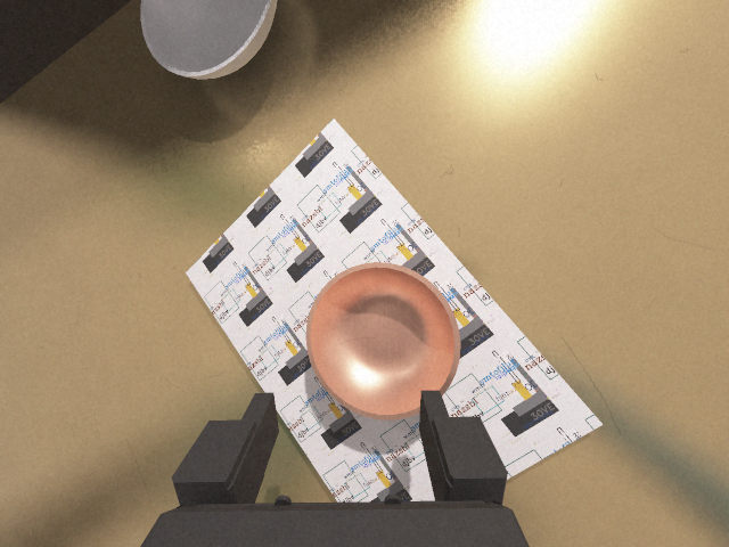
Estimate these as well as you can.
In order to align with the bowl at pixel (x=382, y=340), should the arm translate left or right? right
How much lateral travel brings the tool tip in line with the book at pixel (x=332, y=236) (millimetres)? 15 mm left
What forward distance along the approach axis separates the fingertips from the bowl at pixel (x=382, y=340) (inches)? 1.9 in
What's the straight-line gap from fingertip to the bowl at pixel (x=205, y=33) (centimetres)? 30.5 cm
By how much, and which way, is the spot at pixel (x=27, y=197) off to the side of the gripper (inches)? 13.7 in left
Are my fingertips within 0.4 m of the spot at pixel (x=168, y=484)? yes
